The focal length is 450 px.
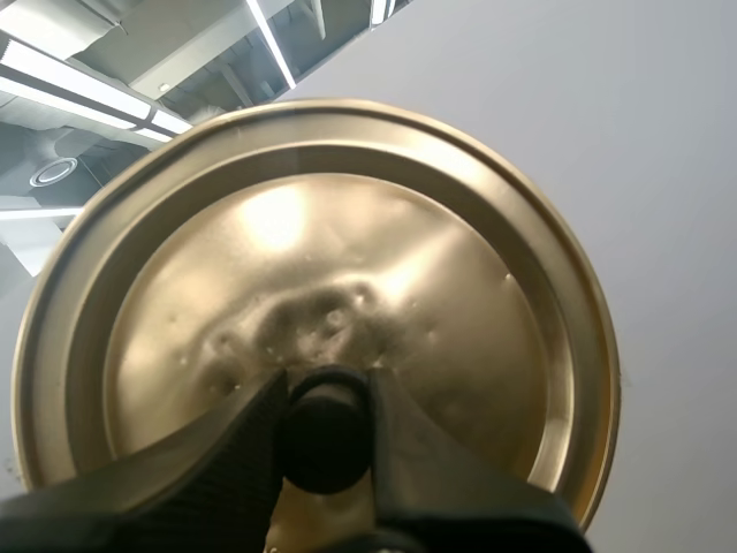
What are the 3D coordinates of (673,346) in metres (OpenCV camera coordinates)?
(0.257, 0.062, 0.385)

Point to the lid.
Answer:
(347,229)

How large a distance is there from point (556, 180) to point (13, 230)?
8.673ft

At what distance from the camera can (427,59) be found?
381mm

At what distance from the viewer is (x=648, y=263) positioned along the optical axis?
37.0cm

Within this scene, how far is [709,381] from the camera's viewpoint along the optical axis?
0.39m

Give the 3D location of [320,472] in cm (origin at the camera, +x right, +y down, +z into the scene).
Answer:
(-1.4, 4.9, 11.1)

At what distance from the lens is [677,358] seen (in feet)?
1.27

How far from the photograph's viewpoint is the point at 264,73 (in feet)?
8.89

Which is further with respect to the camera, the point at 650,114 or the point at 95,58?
the point at 95,58

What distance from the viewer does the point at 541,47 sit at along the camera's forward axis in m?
0.37

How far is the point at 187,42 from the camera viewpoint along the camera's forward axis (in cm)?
234.7

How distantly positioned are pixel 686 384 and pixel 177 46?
105.75 inches

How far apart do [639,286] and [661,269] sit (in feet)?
0.07

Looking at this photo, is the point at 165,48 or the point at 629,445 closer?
the point at 629,445

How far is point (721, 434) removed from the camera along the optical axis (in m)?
0.40

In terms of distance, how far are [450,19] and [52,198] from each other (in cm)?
251.2

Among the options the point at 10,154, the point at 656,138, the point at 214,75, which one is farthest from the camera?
the point at 214,75
